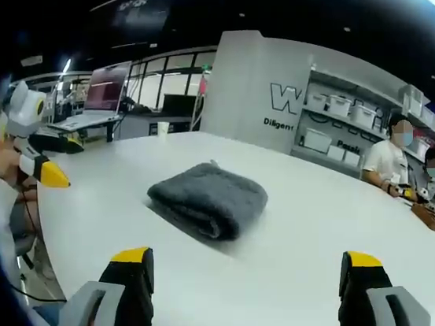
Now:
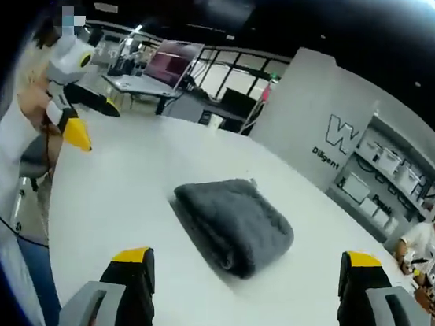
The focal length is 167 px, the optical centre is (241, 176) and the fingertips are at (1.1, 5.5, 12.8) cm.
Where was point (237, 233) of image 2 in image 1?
[210, 202]
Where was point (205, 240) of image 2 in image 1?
[189, 222]
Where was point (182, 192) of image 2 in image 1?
[153, 191]
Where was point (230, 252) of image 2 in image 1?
[212, 221]
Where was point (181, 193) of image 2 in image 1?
[154, 192]
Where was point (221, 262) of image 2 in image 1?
[209, 234]
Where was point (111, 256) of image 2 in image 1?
[110, 257]
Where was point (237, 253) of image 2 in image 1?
[219, 220]
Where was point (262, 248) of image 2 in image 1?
[239, 208]
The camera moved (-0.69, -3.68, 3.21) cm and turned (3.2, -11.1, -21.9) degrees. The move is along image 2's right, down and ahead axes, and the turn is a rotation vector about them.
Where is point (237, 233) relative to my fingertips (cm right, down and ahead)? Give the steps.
In image 1: (210, 202)
Lens distortion: too large to triangulate
Depth by eye: about 22.2 cm
Right of the camera: about -0.6 cm
Down from the camera: about 7.9 cm
From the fingertips = (right, down, depth) - fingertips = (-0.6, 7.9, 22.2) - (1.1, 5.5, 12.8) = (-1.7, 2.4, 9.4) cm
Between the fingers? no
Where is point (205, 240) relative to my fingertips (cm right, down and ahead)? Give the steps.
In image 1: (189, 222)
Lens distortion: too large to triangulate
Depth by eye: about 23.5 cm
Right of the camera: about -5.4 cm
Down from the camera: about 9.7 cm
From the fingertips = (right, down, depth) - fingertips = (-5.4, 9.7, 23.5) - (1.1, 5.5, 12.8) = (-6.5, 4.2, 10.7) cm
Between the fingers? no
